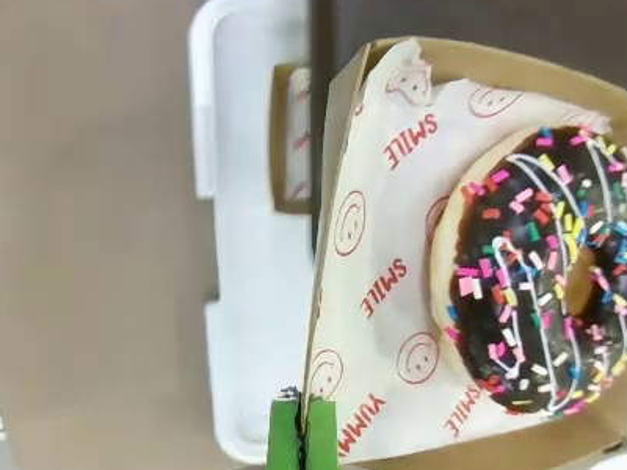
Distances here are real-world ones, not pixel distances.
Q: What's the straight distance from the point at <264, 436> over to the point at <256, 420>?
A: 20 millimetres
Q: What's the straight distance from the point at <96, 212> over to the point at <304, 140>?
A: 205 millimetres
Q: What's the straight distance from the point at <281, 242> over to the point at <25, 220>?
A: 247 millimetres
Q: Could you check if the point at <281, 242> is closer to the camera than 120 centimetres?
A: yes
